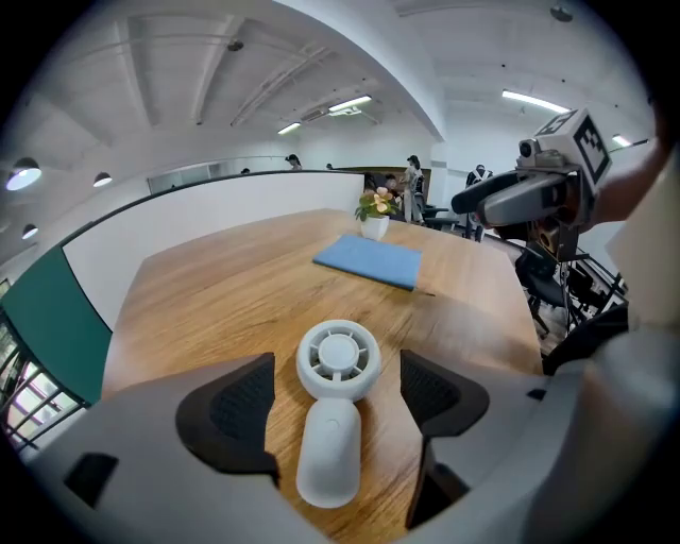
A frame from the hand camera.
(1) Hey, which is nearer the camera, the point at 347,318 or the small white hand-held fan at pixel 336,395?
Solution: The small white hand-held fan at pixel 336,395
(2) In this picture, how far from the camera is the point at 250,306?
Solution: 23 cm
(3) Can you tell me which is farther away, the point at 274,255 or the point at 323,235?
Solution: The point at 323,235
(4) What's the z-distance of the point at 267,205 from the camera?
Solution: 75 cm
